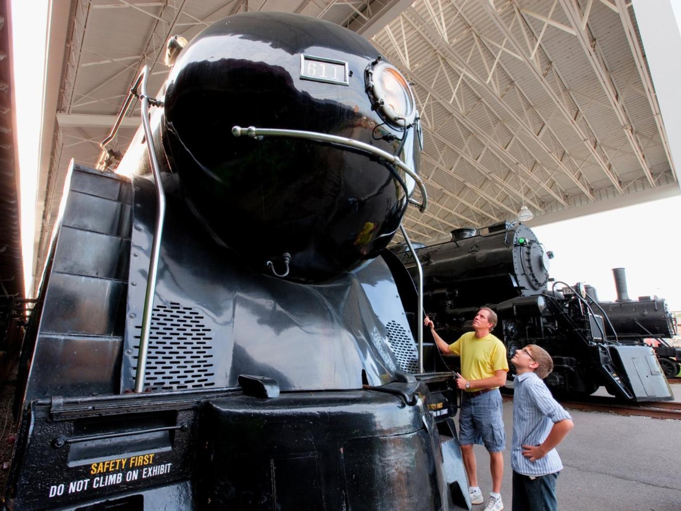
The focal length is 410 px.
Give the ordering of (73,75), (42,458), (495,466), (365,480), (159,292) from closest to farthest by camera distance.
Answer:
(42,458)
(365,480)
(159,292)
(495,466)
(73,75)

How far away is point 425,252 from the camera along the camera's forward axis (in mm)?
9921

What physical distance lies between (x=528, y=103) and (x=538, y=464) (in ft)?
48.6

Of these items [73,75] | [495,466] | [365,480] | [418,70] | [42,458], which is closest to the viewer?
[42,458]

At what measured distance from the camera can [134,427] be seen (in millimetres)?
1199

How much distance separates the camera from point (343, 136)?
1601mm

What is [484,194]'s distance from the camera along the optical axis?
64.9 feet

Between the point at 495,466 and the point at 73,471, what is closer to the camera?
the point at 73,471

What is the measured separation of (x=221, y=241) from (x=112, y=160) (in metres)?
1.99

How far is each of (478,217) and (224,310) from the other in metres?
23.3

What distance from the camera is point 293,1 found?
912 cm

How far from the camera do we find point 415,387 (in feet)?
4.98

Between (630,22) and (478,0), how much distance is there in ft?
12.9

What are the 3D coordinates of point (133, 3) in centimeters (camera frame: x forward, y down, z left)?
(852, -518, 425)

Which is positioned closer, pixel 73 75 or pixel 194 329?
pixel 194 329

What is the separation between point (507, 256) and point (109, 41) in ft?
32.8

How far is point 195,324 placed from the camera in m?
1.66

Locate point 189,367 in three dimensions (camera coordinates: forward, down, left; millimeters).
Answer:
(1573, 424, 573)

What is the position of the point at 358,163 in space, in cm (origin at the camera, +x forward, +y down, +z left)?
(166, -37, -7)

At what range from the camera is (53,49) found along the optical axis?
858 cm

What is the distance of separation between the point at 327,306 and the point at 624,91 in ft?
49.9

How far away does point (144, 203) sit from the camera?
1.81 metres
